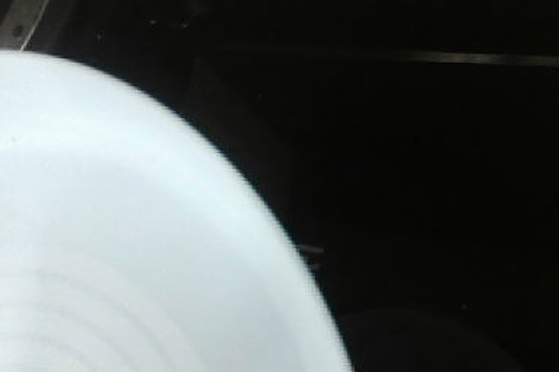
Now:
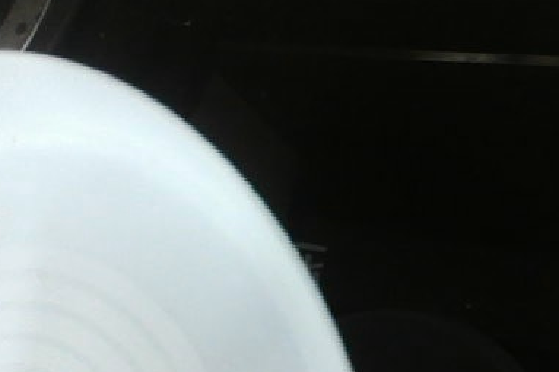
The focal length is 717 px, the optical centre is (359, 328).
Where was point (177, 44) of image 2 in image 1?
[175, 45]
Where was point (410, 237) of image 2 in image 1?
[407, 237]
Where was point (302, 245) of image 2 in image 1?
[302, 246]
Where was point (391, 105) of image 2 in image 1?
[388, 106]
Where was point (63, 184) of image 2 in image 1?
[58, 186]
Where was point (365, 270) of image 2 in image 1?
[362, 271]
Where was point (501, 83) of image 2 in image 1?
[498, 84]
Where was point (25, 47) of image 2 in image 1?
[23, 47]
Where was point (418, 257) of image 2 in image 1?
[415, 258]
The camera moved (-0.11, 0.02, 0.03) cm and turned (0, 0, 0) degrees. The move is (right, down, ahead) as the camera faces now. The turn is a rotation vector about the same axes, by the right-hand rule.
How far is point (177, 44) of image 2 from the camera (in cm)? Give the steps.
Same point in image 1: (175, 45)
Lens distortion: small
Without the rotation = (175, 45) rotated by (0, 0, 0) degrees = (175, 45)
Disparity in x = 175 - 177 = -2 px, too small to triangulate
Depth by eye: about 30.4 cm
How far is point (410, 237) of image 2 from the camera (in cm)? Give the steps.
Same point in image 1: (407, 237)
Lens distortion: small
Without the rotation = (407, 237) rotated by (0, 0, 0) degrees = (407, 237)
Disparity in x = 407 - 410 = -3 px, too small to triangulate
Depth by eye: about 24.6 cm
